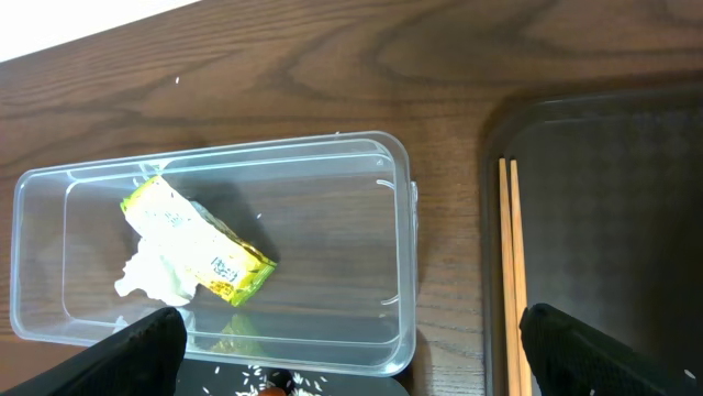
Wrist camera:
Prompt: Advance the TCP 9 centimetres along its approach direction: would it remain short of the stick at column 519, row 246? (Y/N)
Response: Y

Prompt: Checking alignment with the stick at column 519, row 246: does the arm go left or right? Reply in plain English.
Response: Going by the photo, right.

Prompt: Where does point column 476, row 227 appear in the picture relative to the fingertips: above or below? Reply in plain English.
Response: In the picture, point column 476, row 227 is above the fingertips.

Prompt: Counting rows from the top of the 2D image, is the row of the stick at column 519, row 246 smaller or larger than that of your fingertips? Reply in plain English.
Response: The row number is smaller for the stick at column 519, row 246.

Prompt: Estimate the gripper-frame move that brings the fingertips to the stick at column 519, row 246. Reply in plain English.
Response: Move 11.9 centimetres to the right, 7.1 centimetres down and 14.3 centimetres forward.

